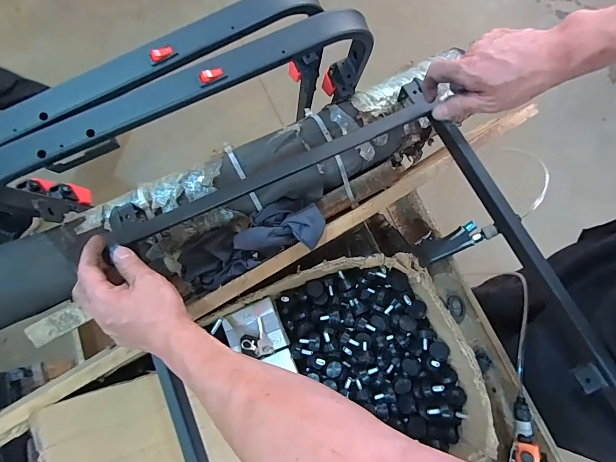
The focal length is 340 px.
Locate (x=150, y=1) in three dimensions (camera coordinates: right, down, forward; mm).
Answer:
(-850, -1236, 1879)

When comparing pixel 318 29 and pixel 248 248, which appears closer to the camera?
pixel 318 29

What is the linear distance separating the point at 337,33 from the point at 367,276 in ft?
1.109

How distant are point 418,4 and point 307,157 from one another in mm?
1683

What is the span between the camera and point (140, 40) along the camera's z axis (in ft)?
6.156

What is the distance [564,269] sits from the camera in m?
0.579

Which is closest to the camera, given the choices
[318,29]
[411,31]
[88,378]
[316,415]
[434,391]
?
[316,415]

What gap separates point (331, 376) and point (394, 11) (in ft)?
5.834

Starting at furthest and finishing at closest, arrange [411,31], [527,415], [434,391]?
1. [411,31]
2. [527,415]
3. [434,391]

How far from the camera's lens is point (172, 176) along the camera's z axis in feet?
1.686

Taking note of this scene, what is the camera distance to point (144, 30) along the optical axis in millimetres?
1874

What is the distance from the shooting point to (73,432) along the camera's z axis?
1.434 feet

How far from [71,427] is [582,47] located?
0.736 metres

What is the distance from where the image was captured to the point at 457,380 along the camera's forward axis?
20.05 inches

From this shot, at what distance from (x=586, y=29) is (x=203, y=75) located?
1.278ft

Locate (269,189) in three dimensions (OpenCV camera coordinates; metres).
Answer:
(-0.056, -0.060, 0.501)

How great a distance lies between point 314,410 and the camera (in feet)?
0.881

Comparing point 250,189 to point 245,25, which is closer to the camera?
point 245,25

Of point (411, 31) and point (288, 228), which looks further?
point (411, 31)

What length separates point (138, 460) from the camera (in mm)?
449

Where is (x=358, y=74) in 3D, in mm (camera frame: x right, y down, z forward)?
(72, -220, 488)

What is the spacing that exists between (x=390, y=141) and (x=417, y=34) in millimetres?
1464

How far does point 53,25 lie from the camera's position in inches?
68.81
